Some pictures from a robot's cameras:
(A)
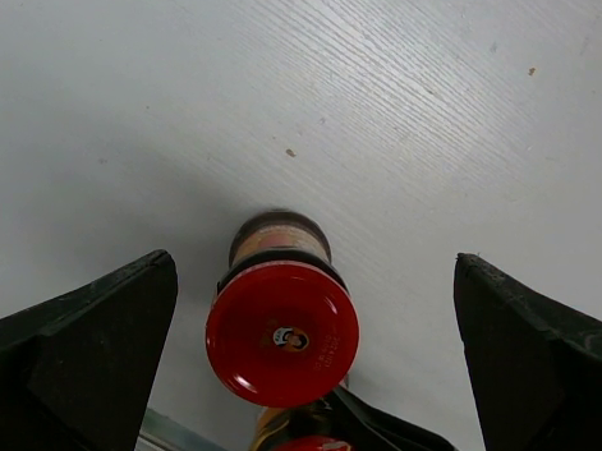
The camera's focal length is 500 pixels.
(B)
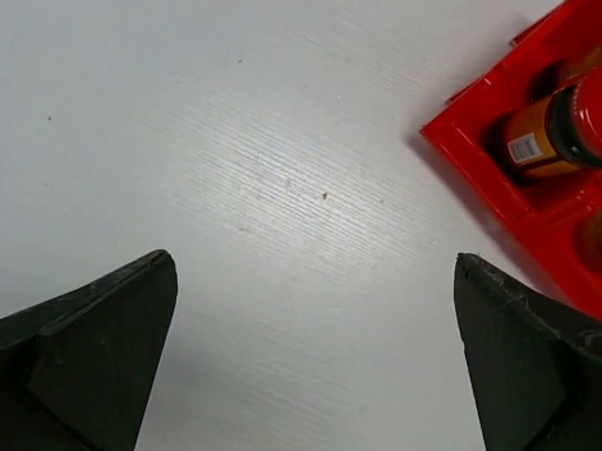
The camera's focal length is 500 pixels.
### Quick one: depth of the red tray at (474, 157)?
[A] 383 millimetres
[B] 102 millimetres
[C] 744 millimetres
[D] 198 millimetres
[A]

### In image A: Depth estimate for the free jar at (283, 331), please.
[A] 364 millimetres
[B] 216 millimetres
[B]

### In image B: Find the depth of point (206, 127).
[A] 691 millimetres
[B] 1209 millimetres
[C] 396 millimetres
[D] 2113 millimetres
[C]

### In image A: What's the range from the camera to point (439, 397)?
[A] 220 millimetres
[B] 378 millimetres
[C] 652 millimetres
[B]

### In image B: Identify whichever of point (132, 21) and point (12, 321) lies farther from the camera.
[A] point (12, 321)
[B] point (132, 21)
[B]

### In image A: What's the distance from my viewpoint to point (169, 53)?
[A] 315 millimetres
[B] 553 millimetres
[A]

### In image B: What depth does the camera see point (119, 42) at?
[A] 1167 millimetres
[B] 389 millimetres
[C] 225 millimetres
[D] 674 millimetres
[B]

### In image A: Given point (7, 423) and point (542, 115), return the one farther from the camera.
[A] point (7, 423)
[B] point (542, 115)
[B]

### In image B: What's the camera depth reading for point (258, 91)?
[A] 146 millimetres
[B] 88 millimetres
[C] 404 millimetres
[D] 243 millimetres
[C]

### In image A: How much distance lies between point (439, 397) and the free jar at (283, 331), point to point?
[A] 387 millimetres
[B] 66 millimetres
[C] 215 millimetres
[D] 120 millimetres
[C]

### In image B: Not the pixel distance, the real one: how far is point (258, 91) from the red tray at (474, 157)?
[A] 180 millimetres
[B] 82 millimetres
[A]

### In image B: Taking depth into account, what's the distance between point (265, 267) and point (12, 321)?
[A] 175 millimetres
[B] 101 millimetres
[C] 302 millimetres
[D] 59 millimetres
[C]

